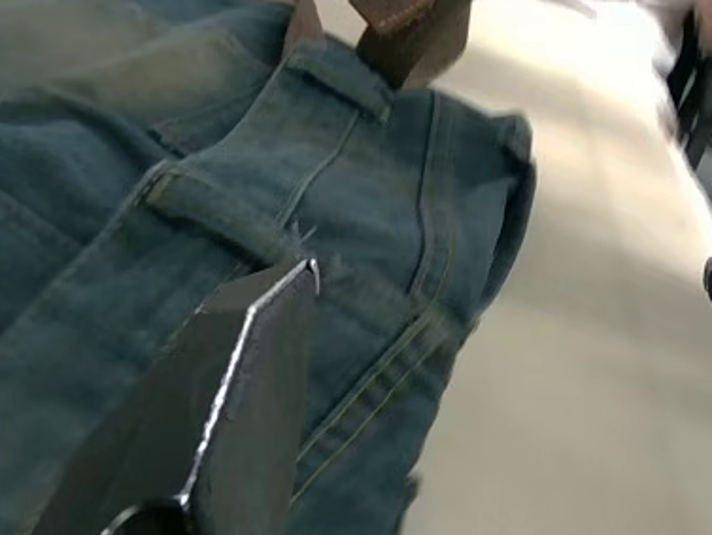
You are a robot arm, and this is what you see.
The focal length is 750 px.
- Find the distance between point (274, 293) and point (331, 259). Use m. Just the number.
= 0.178
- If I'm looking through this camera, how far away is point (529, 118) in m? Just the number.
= 0.453
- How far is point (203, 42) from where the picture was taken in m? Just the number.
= 0.389
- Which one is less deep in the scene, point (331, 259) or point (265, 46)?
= point (331, 259)
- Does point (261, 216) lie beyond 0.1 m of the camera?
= yep
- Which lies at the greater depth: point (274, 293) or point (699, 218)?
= point (699, 218)
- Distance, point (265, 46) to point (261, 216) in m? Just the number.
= 0.186
